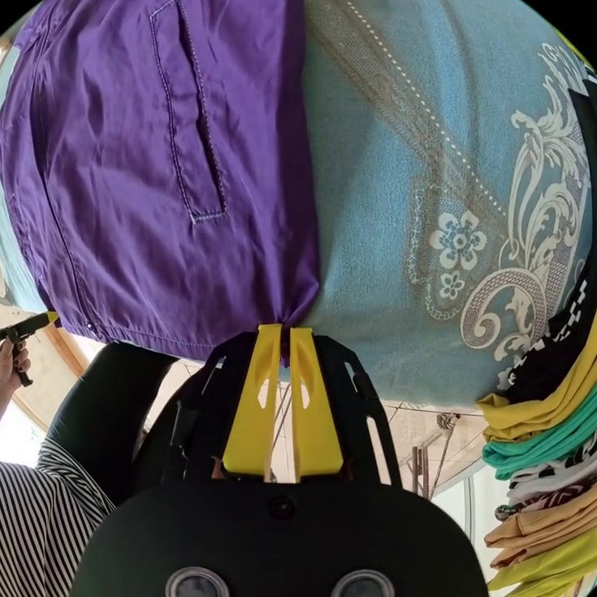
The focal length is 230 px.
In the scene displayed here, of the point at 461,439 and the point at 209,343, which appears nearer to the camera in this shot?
the point at 209,343

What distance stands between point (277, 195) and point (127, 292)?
0.648 ft

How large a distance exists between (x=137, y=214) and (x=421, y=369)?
0.280 m

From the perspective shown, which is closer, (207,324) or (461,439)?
(207,324)

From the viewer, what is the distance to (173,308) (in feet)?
0.631

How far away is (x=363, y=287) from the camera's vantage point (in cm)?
15.7

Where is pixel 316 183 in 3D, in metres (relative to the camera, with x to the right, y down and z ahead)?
(0.012, -0.071, 0.133)

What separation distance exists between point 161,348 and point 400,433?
1.489m

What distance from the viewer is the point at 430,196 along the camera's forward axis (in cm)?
12.0

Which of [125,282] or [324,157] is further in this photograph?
[125,282]

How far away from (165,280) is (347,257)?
0.155 meters

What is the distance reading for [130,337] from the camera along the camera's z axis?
230 mm

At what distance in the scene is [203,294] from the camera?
181mm

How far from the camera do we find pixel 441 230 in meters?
0.127

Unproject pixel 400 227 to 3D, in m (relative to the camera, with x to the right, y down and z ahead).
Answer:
(0.063, -0.045, 0.132)

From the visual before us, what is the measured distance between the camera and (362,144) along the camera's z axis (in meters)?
0.116

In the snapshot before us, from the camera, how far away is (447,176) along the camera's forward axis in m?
0.111

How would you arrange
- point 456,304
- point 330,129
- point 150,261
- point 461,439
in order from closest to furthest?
point 330,129
point 456,304
point 150,261
point 461,439

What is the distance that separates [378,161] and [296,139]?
4.8 centimetres

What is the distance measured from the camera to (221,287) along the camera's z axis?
0.175m

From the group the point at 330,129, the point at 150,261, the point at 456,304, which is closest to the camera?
the point at 330,129

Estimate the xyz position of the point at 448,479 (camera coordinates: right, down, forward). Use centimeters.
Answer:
(149.2, 164.7, 143.8)

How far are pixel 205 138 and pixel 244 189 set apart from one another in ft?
0.142
